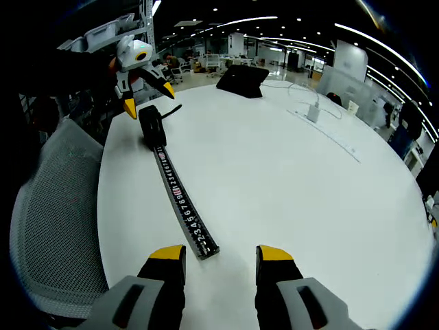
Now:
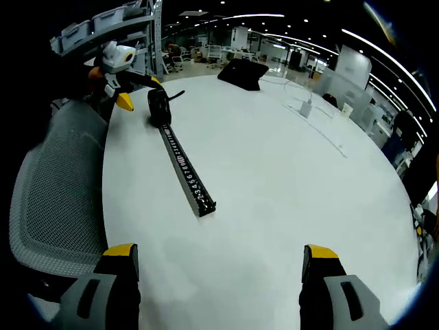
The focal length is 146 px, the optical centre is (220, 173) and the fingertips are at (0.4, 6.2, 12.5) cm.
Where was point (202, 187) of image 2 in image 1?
[203, 226]
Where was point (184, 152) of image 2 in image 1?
[180, 182]
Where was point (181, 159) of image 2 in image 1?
[177, 190]
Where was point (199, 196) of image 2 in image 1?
[199, 238]
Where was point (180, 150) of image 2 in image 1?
[175, 178]
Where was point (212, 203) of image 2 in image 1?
[215, 246]
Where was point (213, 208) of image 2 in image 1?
[216, 251]
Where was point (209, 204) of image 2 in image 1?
[211, 247]
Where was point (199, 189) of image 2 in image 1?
[199, 228]
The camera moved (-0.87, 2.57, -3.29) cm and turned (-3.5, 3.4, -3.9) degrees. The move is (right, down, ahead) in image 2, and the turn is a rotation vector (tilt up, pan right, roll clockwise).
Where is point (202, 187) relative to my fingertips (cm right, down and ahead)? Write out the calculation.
Match in image 1: (203, 226)
Lens distortion: too large to triangulate
Estimated depth ≈ 20.4 cm
Right of the camera = (x - centre x) × depth / focal length = (202 - 220) × 20.4 / 146 = -2.5 cm
Down from the camera = (y - centre y) × depth / focal length = (187 - 173) × 20.4 / 146 = 2.0 cm
From the fingertips = (right, down, depth) - fingertips = (-2.5, 2.0, 20.4) - (0.4, 6.2, 12.5) = (-2.9, -4.2, 7.9) cm
Would the fingertips close on that exact spot? no
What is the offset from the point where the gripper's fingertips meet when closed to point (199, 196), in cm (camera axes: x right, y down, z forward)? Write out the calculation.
Match in image 1: (199, 238)
Lens distortion: too large to triangulate
Estimated depth ≈ 19.4 cm
Right of the camera = (x - centre x) × depth / focal length = (199 - 220) × 19.4 / 146 = -2.8 cm
Down from the camera = (y - centre y) × depth / focal length = (196 - 173) × 19.4 / 146 = 3.1 cm
From the fingertips = (right, down, depth) - fingertips = (-2.8, 3.1, 19.4) - (0.4, 6.2, 12.5) = (-3.2, -3.1, 6.9) cm
Would the fingertips close on that exact spot? no
